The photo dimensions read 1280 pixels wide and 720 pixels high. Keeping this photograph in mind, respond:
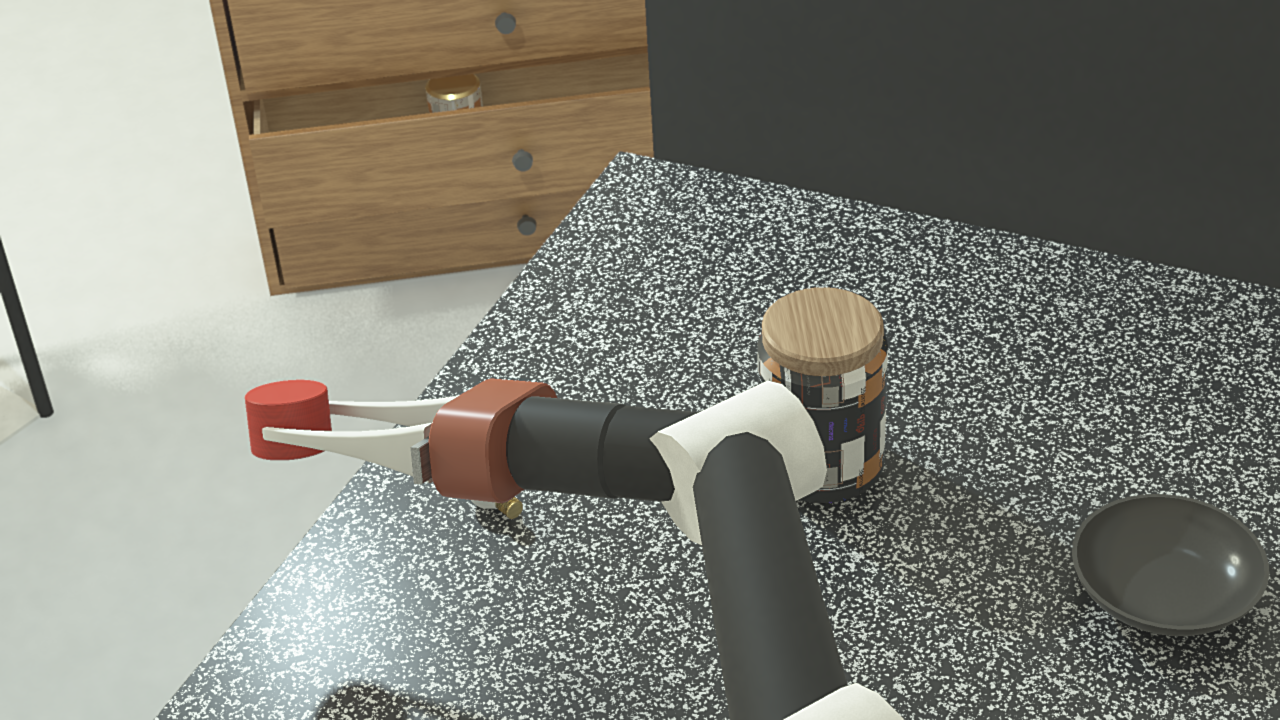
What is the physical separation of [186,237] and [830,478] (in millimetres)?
1858

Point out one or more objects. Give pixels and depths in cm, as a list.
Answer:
- jar (832,380): 129.5 cm
- cylinder (286,413): 122.7 cm

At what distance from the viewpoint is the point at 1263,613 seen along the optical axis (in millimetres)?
1268

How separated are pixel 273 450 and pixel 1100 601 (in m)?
0.514

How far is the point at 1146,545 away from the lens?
1.311m

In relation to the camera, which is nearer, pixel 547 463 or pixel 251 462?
pixel 547 463

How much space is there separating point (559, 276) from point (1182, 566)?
0.536m

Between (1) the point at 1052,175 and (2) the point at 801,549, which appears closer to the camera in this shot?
(2) the point at 801,549

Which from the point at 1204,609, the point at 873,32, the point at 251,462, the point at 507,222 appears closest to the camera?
the point at 1204,609

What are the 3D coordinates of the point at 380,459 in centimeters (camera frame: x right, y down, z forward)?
(-15.2, 5.8, 118.7)

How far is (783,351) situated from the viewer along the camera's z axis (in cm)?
129.6

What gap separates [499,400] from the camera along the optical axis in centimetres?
117.2

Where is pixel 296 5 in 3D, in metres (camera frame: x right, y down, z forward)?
(-0.438, -0.453, 2.591)

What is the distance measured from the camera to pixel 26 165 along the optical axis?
3179 millimetres

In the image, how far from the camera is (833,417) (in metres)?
1.311

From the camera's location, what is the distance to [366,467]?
4.655 ft

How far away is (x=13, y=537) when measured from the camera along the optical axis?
251.4 cm

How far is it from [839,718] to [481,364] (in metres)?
0.766
